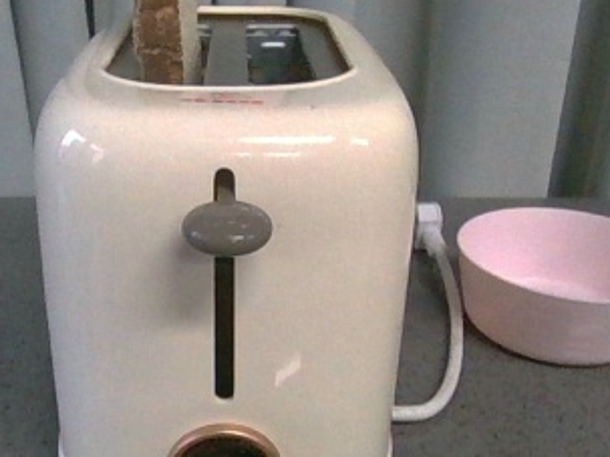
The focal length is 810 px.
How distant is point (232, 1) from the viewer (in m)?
0.556

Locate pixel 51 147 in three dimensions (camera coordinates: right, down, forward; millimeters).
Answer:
(-78, -25, 243)

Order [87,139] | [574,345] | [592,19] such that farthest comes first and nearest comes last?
1. [592,19]
2. [574,345]
3. [87,139]

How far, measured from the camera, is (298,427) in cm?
26.9

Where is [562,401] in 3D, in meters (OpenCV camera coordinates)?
(0.125, 0.085, 0.398)

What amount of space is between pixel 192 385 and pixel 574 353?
0.775 ft

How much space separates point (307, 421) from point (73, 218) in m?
0.103

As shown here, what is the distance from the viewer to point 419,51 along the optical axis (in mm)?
644

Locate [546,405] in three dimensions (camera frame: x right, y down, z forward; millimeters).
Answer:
(116, 86, 393)

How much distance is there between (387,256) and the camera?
0.853 feet

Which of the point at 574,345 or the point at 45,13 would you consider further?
the point at 45,13

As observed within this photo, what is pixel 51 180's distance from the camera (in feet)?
0.800

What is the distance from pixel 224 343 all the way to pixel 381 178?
70 mm

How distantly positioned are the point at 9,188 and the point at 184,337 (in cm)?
42.0

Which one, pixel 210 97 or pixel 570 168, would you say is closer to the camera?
pixel 210 97

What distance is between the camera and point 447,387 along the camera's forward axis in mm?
392

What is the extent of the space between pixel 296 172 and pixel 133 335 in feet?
0.238

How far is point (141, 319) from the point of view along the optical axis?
247mm

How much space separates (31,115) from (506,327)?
37.9 cm

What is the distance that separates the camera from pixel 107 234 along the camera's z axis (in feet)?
0.784

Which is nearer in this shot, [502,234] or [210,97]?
[210,97]

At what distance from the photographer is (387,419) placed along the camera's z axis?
0.974 ft

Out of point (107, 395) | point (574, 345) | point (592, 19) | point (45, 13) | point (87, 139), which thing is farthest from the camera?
point (592, 19)
